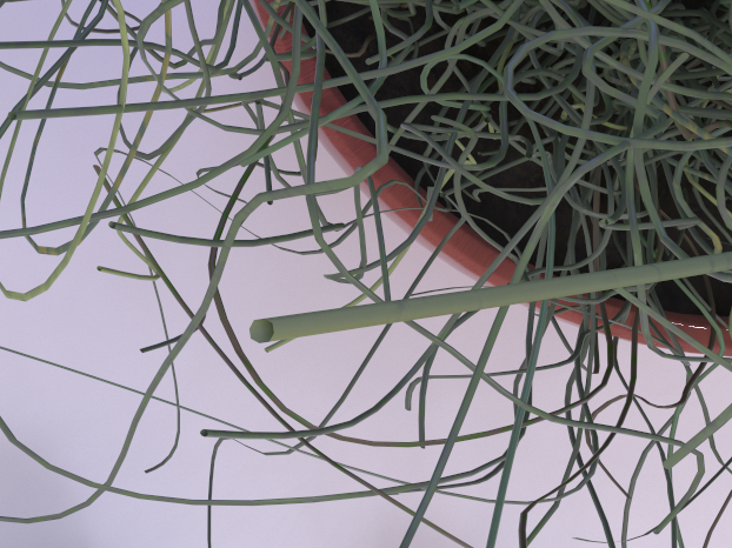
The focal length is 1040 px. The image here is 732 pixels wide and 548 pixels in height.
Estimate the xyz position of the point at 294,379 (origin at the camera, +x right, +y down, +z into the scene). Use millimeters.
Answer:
(-23, 33, 334)

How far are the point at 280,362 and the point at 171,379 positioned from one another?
0.12 feet

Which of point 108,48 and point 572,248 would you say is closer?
point 572,248

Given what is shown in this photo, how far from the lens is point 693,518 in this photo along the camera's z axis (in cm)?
35

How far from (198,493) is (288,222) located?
91 mm

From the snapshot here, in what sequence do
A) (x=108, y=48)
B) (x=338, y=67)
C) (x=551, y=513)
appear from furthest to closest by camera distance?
(x=108, y=48), (x=338, y=67), (x=551, y=513)

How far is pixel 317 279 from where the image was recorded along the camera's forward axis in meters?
0.33

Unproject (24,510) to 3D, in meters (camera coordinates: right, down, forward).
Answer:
(-0.11, 0.08, 0.33)

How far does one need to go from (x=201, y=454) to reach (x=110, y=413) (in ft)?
0.10

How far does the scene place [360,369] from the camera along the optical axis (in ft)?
0.70

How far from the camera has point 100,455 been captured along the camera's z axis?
0.33 m

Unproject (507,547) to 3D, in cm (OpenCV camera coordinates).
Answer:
(4, 9, 34)

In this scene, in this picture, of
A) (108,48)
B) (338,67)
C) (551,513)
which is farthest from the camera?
(108,48)

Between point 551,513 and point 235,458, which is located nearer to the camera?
point 551,513

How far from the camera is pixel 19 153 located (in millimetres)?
323

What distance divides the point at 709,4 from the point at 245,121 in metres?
0.15

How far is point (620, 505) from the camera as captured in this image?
344mm

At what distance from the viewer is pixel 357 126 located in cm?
22

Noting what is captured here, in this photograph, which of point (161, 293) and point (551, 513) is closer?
point (551, 513)

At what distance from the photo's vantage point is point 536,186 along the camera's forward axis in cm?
24

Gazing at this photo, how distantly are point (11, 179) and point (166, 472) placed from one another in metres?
0.11

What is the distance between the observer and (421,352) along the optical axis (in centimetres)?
34

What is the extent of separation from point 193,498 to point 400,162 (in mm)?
152
